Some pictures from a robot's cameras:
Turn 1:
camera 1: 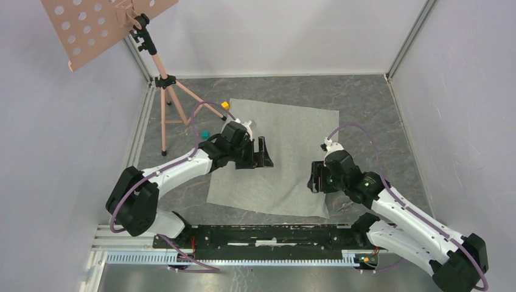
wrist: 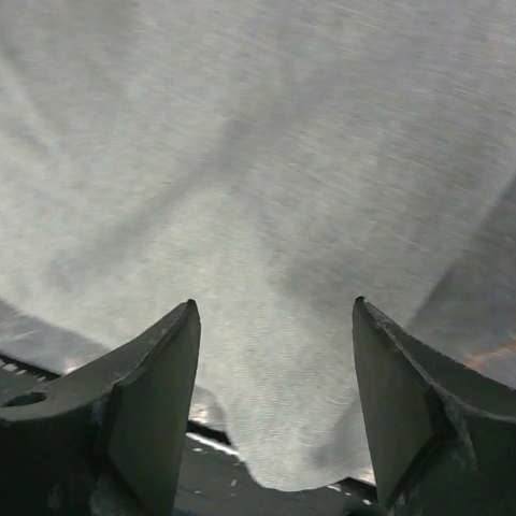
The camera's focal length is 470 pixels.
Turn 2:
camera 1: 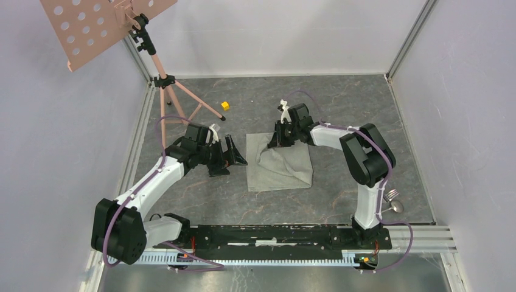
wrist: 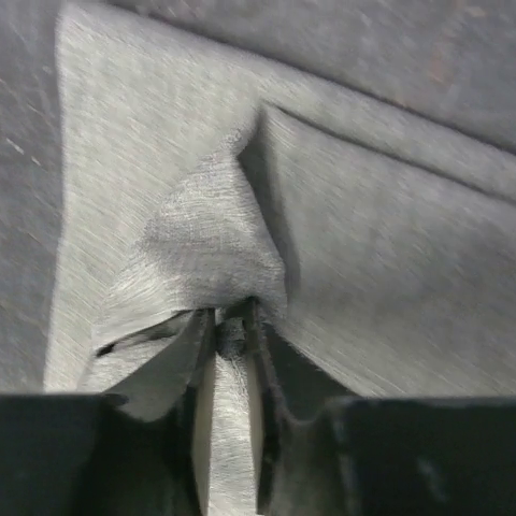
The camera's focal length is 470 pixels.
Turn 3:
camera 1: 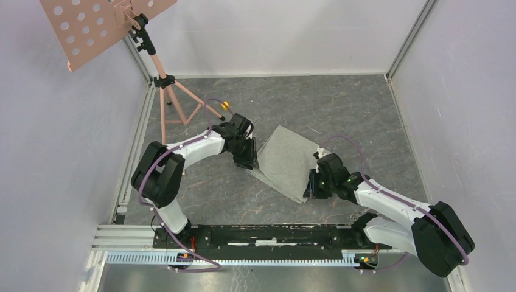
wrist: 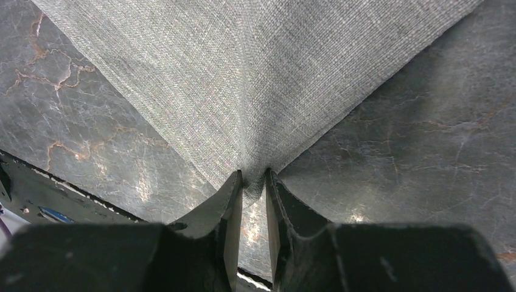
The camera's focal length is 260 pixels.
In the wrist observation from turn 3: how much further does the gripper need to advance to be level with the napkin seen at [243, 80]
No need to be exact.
24mm
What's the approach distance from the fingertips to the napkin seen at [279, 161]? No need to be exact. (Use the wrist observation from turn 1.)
90mm
